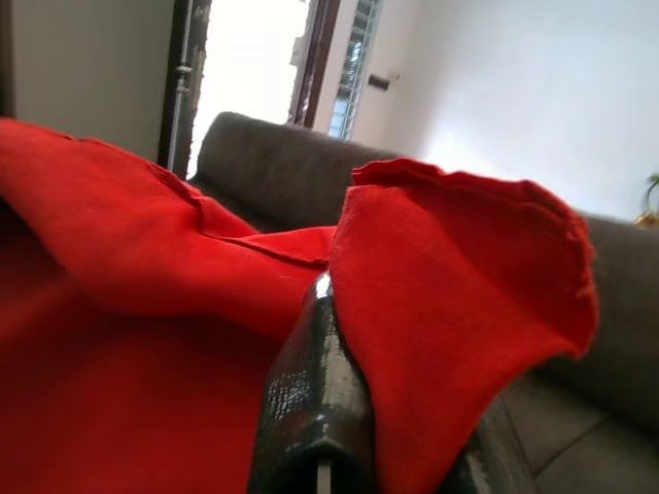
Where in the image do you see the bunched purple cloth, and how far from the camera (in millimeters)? I don't see the bunched purple cloth anywhere in the frame.
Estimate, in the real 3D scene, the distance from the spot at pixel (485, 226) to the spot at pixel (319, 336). It comes to 31 mm.
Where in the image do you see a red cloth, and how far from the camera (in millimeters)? (453, 298), 60 mm
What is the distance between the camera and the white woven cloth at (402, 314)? I can't see the white woven cloth here.
